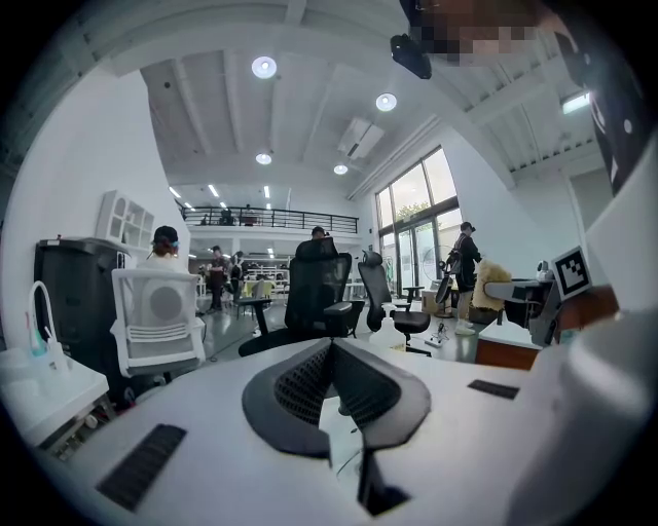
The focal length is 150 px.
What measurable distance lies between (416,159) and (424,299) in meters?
4.126

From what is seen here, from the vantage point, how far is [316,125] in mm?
3952

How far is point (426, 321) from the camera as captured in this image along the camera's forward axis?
49.98 inches

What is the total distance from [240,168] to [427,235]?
22.864 ft

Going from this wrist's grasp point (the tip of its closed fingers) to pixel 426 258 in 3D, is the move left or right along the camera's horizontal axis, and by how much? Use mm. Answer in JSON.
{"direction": "right", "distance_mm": 2786}

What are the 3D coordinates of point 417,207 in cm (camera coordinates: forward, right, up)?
(439.3, 272.0, 175.4)

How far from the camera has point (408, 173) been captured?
4607mm

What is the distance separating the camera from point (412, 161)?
4094 mm

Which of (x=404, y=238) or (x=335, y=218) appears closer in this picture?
(x=404, y=238)

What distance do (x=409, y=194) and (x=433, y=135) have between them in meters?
2.012

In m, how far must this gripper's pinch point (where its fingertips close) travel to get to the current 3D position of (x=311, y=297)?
1.011

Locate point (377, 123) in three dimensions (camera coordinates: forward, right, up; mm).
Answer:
(3628, 1384, 4130)

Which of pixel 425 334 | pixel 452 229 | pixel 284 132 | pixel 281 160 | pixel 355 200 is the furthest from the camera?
pixel 355 200

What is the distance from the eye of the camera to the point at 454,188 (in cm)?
297.4

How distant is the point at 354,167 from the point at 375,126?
213.0cm

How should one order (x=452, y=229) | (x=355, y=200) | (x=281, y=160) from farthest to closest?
(x=355, y=200) > (x=281, y=160) > (x=452, y=229)

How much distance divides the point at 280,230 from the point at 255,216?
1.258 meters

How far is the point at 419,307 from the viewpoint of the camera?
3591mm

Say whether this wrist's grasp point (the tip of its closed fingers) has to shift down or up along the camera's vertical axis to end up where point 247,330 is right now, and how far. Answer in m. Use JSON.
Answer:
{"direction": "down", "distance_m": 1.087}

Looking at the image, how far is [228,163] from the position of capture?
474.7 centimetres

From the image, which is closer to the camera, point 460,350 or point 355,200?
point 460,350

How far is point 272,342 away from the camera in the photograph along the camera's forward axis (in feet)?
2.826

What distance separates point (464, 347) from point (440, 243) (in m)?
3.178

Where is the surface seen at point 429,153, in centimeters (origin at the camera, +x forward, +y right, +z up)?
(358.3, 286.9, 320.4)

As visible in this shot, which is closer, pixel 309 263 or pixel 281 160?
pixel 309 263

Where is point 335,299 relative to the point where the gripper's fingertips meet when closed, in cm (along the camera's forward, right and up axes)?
(92.6, 2.3, -19.4)

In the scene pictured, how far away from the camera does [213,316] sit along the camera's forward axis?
290.7 centimetres
